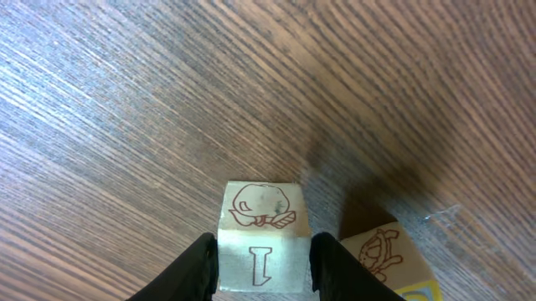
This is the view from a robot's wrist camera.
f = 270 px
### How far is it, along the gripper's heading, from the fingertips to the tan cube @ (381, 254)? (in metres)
Close to 0.010 metres.

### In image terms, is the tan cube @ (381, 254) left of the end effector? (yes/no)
No

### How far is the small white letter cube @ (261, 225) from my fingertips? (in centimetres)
Something like 1.1 centimetres.

